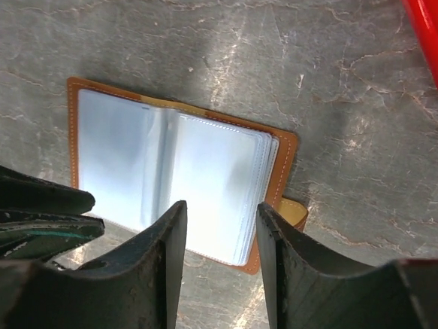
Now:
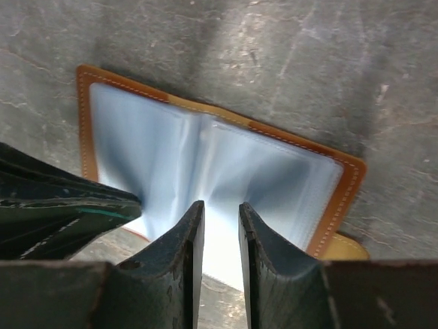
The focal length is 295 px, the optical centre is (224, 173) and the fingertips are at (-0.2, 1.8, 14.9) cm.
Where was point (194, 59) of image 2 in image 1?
[160, 67]
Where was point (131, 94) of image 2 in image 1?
[112, 98]
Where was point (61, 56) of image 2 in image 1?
[53, 72]
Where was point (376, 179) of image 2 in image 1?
[307, 149]
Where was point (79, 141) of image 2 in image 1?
[68, 144]
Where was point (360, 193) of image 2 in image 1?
[297, 162]
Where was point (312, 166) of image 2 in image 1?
[256, 143]
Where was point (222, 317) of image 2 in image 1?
[201, 292]
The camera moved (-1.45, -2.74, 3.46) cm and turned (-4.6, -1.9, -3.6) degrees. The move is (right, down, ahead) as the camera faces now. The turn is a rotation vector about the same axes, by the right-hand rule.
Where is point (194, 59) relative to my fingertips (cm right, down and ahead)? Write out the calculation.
Same point in image 1: (160, 67)
Lens distortion: small
Corrected for the turn = (160, 67) rotated by (4.6, 1.9, 3.6) degrees = (176, 37)
Parallax in y = 37 − 59 = -22 px
Pixels from centre = 37 − 173 = -136 px
Depth = (focal length × move down − pixels from centre × move ahead) / parallax = (295 × (-2.74) − (-136) × 3.46) / (-22) = (-808.3 − (-470.56)) / (-22) = -337.74 / (-22) = 15.4 cm
Right of the camera = (x − centre x) × depth / focal length = (194 − 224) × 15.4 / 295 = -1.6 cm
Down from the camera = (y − centre y) × depth / focal length = (59 − 173) × 15.4 / 295 = -6.0 cm
From the fingertips = (right, down, depth) − fingertips = (-1.6, -6.0, 15.4) − (-0.2, 1.8, 14.9) = (-1.4, -7.8, 0.5) cm
Between the fingers? no
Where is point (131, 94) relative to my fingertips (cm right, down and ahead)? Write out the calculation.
Same point in image 1: (112, 98)
Lens distortion: small
Corrected for the turn = (112, 98) rotated by (4.6, 1.9, 3.6) degrees = (126, 67)
Parallax in y = 67 − 94 = -27 px
Pixels from centre = 67 − 173 = -106 px
Depth = (focal length × move down − pixels from centre × move ahead) / parallax = (295 × (-2.74) − (-106) × 3.46) / (-27) = (-808.3 − (-366.76)) / (-27) = -441.54 / (-27) = 16.4 cm
Right of the camera = (x − centre x) × depth / focal length = (131 − 224) × 16.4 / 295 = -5.2 cm
Down from the camera = (y − centre y) × depth / focal length = (94 − 173) × 16.4 / 295 = -4.4 cm
From the fingertips = (right, down, depth) − fingertips = (-5.2, -4.4, 16.4) − (-0.2, 1.8, 14.9) = (-5.0, -6.2, 1.5) cm
Between the fingers? no
